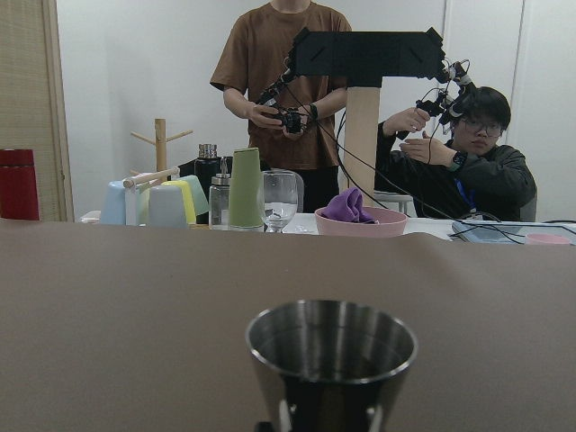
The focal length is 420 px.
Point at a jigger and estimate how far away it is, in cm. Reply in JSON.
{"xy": [333, 360], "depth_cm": 22.2}
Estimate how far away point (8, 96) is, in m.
1.57
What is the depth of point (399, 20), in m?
2.42
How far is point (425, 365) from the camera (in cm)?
31.6
